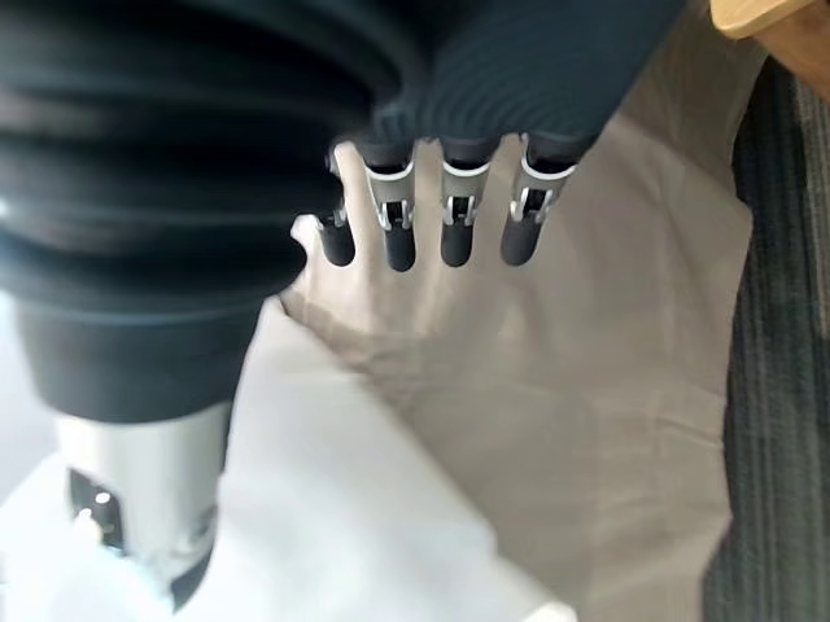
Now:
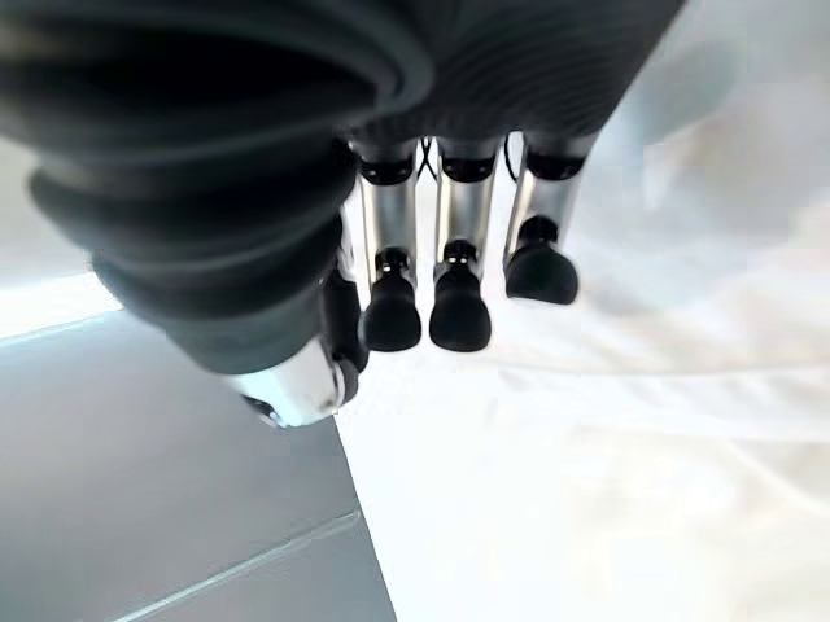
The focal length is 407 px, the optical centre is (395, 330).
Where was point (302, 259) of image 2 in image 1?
on the gripper
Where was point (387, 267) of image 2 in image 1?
moved
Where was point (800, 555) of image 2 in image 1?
[362, 582]
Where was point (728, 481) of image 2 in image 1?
[343, 535]
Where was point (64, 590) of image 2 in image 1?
out of view
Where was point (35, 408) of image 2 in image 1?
out of view
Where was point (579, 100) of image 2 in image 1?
on the gripper
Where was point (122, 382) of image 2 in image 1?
out of view
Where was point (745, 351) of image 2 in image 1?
[353, 465]
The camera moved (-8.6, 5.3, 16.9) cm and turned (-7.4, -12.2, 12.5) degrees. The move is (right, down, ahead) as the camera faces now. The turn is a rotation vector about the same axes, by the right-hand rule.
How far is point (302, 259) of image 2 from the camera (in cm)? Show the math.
Same point in image 1: it moves with the camera, so can't triangulate
Estimated depth: about 6.9 cm
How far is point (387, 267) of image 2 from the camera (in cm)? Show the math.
Same point in image 1: it moved, so can't triangulate
Estimated depth: about 14.9 cm
